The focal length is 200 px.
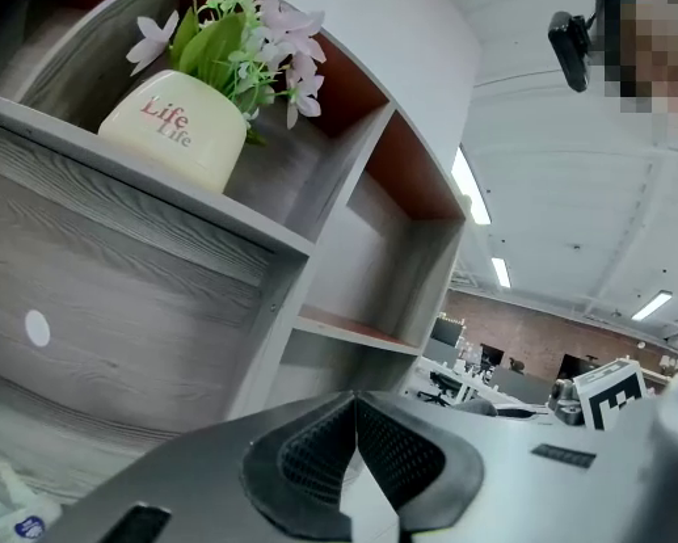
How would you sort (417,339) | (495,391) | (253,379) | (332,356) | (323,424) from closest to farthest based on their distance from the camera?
(323,424), (253,379), (417,339), (332,356), (495,391)

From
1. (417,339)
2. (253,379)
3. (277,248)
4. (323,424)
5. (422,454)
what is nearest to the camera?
(422,454)

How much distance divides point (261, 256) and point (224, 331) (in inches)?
4.65

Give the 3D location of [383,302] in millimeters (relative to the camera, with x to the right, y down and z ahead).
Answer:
(96, 66, 416)

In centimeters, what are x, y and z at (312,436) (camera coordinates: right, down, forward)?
(-1.2, 6.7, 6.5)

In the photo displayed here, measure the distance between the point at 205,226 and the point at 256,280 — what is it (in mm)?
95

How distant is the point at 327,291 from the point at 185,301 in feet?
0.709

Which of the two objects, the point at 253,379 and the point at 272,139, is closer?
the point at 253,379

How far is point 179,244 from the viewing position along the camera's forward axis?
0.206 meters

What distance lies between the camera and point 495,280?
354.6cm

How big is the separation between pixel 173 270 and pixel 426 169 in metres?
0.381

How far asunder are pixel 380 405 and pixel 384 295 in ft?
1.148

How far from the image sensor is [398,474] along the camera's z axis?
0.190ft

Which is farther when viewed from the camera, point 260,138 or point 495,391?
point 495,391

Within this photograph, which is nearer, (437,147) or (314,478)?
(314,478)

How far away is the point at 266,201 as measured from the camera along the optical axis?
0.271 meters

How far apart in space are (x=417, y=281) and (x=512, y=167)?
2.219 meters

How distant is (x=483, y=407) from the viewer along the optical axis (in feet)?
0.450

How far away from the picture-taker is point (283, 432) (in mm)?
61

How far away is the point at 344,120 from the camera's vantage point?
0.846 feet

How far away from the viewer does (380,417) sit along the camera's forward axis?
74 millimetres

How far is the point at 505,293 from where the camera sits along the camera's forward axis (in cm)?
355.2

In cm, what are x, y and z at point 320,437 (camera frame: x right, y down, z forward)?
(-0.9, 7.2, 6.9)
